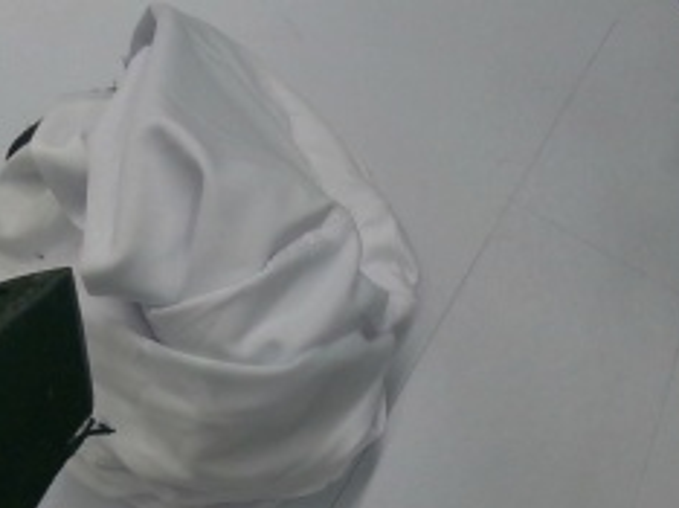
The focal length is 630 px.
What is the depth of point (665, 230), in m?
0.30
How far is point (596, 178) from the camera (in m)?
0.31
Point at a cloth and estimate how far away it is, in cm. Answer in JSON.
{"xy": [221, 317], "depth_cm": 13.5}
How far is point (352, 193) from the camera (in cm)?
22.1
